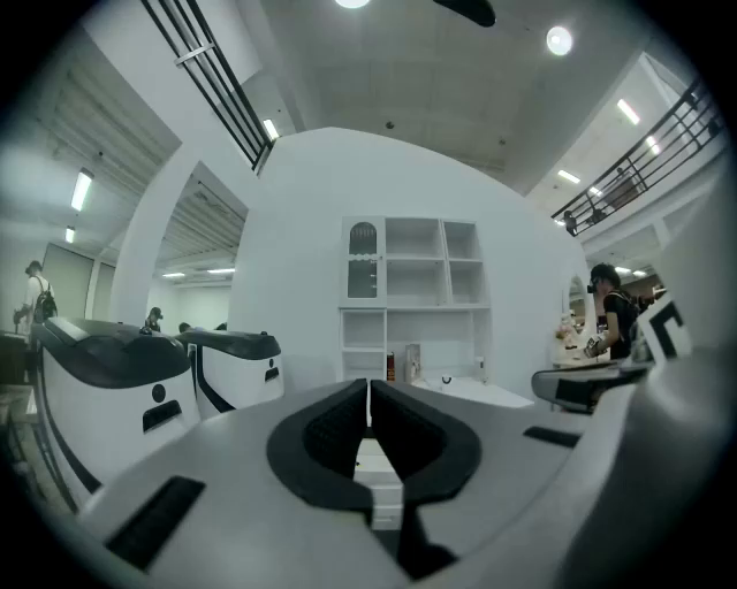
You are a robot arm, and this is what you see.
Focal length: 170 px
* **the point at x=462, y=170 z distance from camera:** 1.51 meters
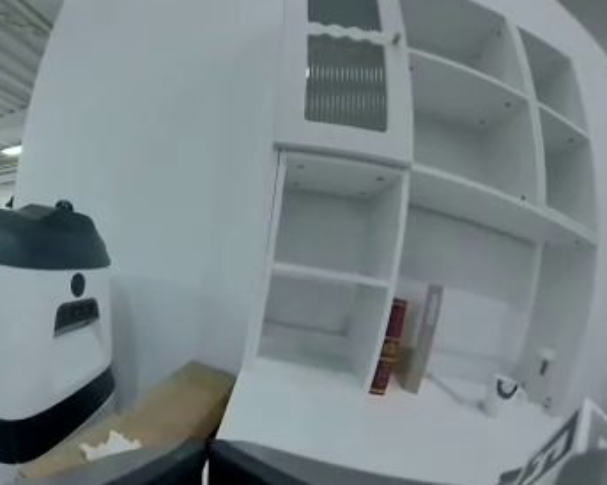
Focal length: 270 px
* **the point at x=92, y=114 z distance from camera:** 0.86 meters
